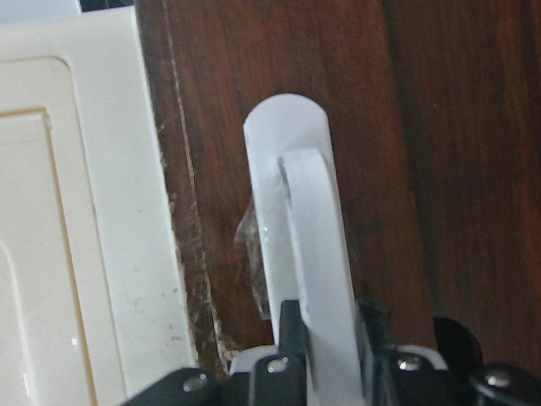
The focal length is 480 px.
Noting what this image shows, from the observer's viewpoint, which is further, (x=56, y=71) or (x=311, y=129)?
(x=56, y=71)

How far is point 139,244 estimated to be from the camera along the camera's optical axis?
0.19m

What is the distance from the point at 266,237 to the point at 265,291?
0.02 m

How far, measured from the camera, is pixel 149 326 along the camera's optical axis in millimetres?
191

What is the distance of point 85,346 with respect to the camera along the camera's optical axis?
191 millimetres

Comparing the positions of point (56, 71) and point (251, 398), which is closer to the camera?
point (251, 398)

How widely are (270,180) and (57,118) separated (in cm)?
9.2

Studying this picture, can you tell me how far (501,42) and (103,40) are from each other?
159 millimetres

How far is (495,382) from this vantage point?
0.318 ft

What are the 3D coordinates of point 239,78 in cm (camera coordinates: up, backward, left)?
(4.7, -17.9, 1.2)

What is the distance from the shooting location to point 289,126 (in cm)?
16.8

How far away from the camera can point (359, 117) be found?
0.18m

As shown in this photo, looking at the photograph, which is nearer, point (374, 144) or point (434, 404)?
point (434, 404)

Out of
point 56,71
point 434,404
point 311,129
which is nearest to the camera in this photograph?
point 434,404

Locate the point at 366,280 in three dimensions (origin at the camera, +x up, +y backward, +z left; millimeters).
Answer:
(-29, -178, -37)

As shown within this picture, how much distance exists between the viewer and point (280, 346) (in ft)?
0.39

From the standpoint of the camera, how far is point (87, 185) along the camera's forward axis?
191 millimetres

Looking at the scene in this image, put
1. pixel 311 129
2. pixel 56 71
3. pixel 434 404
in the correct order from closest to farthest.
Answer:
pixel 434 404 < pixel 311 129 < pixel 56 71

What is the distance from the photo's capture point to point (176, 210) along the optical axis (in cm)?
18.2

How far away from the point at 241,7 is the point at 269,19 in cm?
1.1

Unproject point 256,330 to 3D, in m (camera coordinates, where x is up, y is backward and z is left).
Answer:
(-0.047, -0.177, 0.005)

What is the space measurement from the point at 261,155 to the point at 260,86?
0.03 metres

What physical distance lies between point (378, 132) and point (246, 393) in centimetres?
11.2
